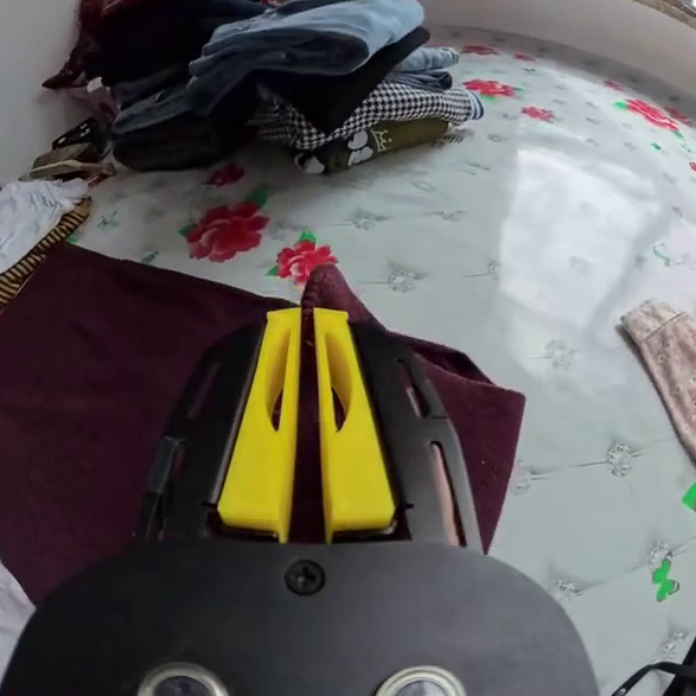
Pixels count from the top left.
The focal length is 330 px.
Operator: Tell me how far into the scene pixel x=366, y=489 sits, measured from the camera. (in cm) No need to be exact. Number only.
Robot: 7
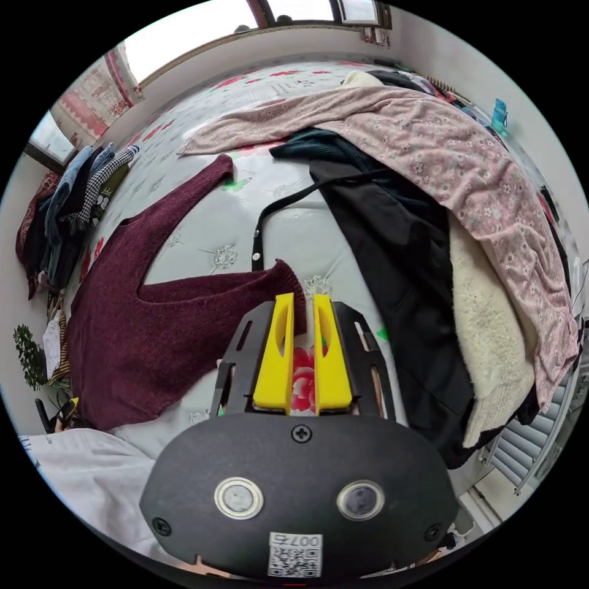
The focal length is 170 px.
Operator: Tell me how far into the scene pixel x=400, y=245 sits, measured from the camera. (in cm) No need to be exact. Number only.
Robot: 13
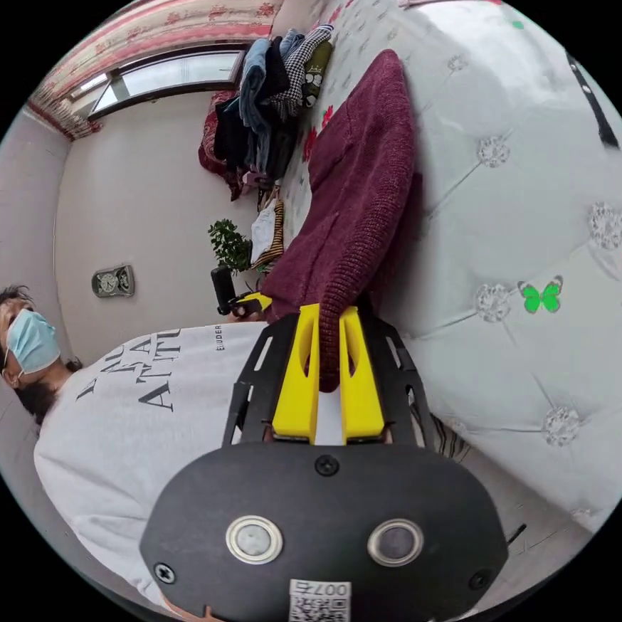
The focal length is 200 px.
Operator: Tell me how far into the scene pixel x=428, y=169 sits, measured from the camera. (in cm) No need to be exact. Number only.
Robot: 15
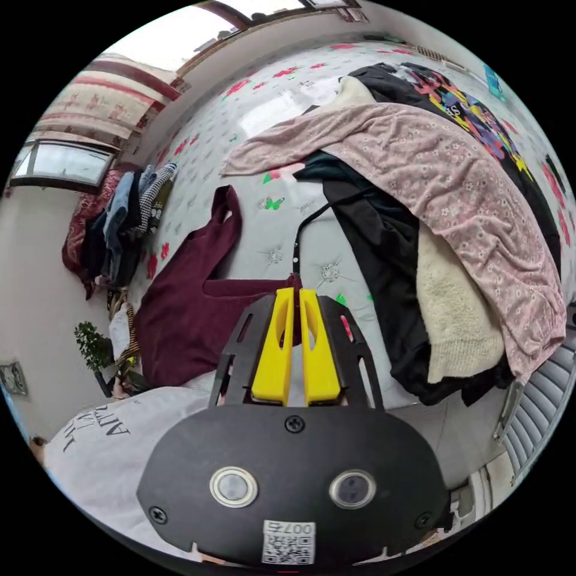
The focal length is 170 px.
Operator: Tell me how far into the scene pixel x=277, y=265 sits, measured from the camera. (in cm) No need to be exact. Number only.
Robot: 32
